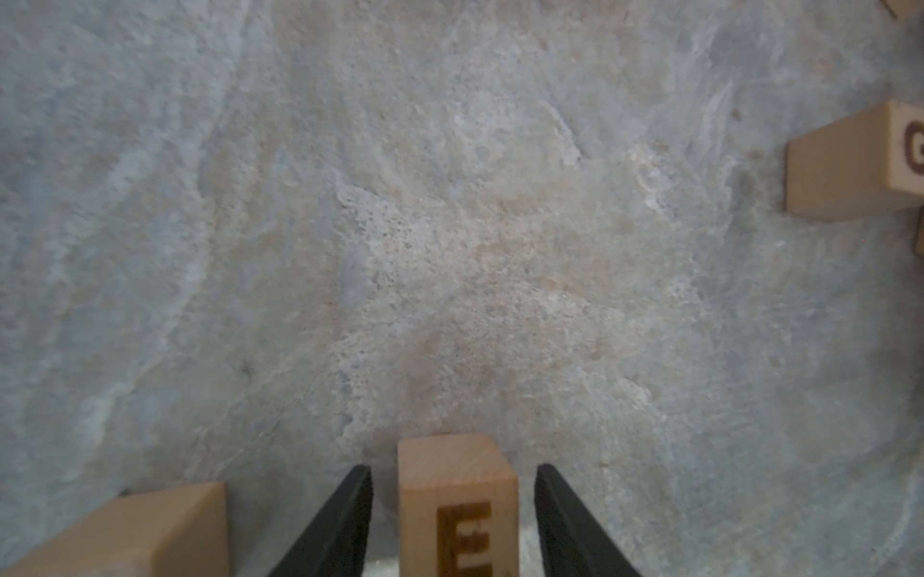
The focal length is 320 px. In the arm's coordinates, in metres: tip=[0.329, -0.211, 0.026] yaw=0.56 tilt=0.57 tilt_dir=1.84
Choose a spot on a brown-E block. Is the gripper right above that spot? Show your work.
Brown-E block: pixel (457, 477)
Where the gripper would land: (456, 475)
Offset right in the picture ≈ -0.002 m
Offset up in the picture ≈ 0.006 m
Picture right, in the arm's axes = (cos(yaw), sin(yaw)) = (cos(0.56), sin(0.56)) = (0.847, 0.531)
Picture up, in the arm's axes = (-sin(yaw), cos(yaw)) = (-0.531, 0.847)
Move = offset right * picture right + offset up * picture up = -0.002 * (0.847, 0.531) + 0.006 * (-0.531, 0.847) = (-0.005, 0.004) m
New position = tip + move = (0.329, -0.211) + (-0.005, 0.004) = (0.324, -0.207) m
Distance to move = sqrt((-0.005)^2 + 0.004^2) = 0.006 m
Lined up (within 0.02 m)? 0.006 < 0.02, so yes
